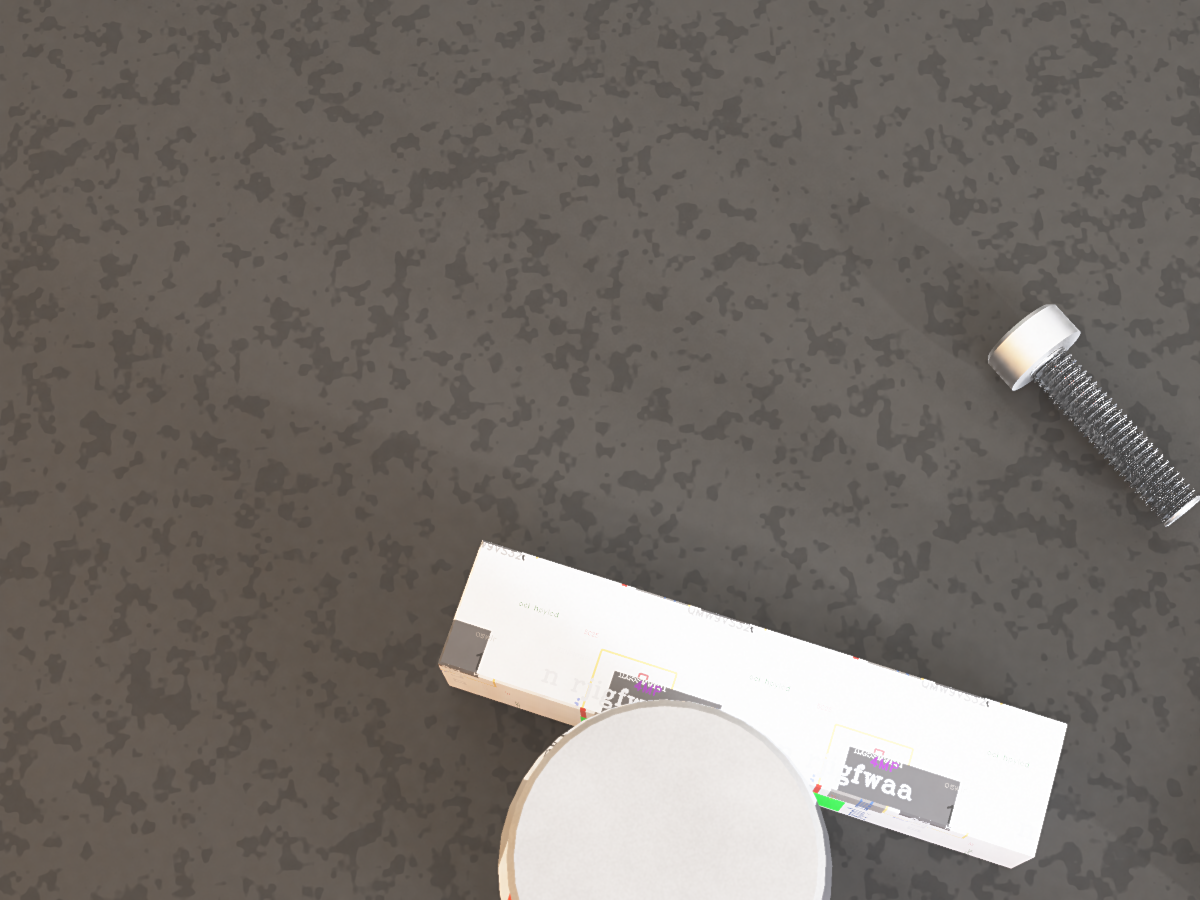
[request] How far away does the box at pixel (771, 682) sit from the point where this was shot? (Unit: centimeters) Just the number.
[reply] 56.4
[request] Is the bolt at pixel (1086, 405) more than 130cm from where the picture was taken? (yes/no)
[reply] No.
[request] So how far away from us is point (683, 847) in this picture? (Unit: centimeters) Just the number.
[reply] 44.1
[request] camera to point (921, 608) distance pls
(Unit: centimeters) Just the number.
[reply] 60.9
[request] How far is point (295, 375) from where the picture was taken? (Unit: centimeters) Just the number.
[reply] 64.1
